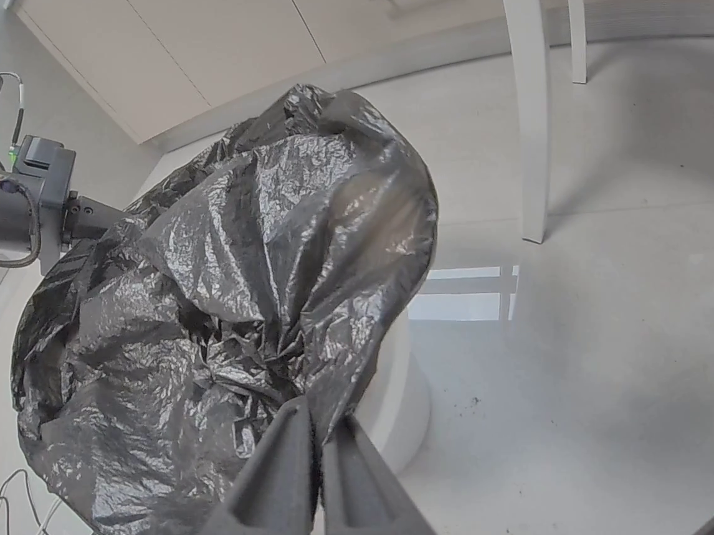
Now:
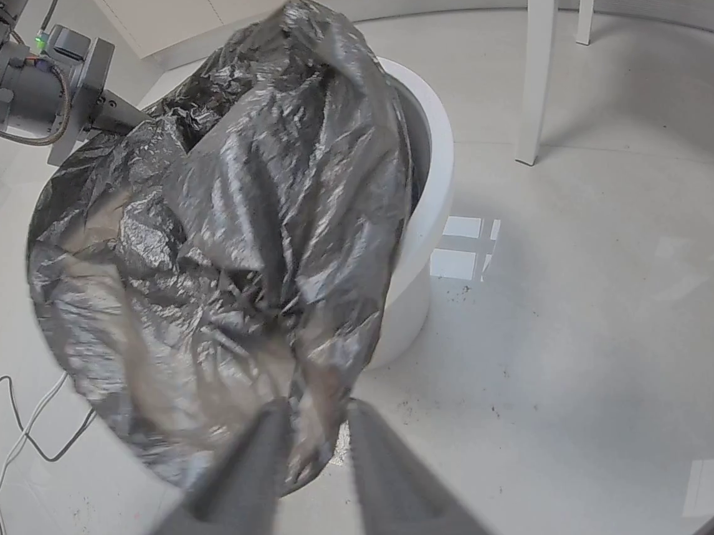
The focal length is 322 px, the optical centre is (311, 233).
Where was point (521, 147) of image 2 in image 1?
[527, 221]
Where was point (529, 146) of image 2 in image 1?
[536, 219]
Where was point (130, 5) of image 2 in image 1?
[121, 95]
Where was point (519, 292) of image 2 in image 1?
[536, 398]
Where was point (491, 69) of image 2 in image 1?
[486, 129]
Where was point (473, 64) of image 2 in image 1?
[466, 126]
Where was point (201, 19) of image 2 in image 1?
[190, 104]
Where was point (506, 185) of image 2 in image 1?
[515, 270]
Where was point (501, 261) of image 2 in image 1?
[515, 363]
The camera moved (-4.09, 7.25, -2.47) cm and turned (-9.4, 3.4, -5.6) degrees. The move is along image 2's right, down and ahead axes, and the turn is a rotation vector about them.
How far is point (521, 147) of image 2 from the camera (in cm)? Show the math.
Match in image 1: (527, 221)
Lens distortion: too large to triangulate
Depth ≈ 37.5 cm
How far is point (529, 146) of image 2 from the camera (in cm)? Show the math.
Match in image 1: (536, 219)
Lens distortion: too large to triangulate
Depth ≈ 36.4 cm
